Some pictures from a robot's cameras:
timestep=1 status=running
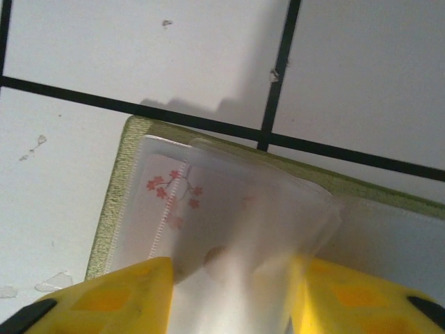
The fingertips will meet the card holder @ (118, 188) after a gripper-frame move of 4.0 cm left, 2.2 cm up and 1.8 cm forward.
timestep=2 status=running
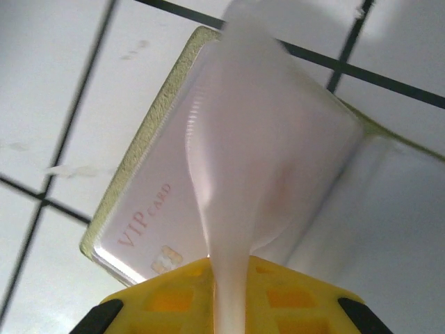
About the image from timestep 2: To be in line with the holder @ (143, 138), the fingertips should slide 3.6 cm left.
